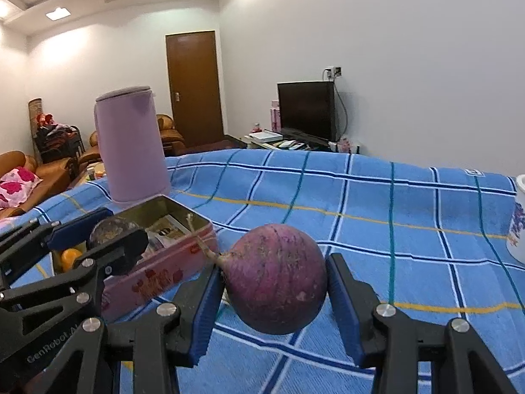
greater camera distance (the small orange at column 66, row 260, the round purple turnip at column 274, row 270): small orange
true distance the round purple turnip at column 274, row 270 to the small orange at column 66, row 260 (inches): 12
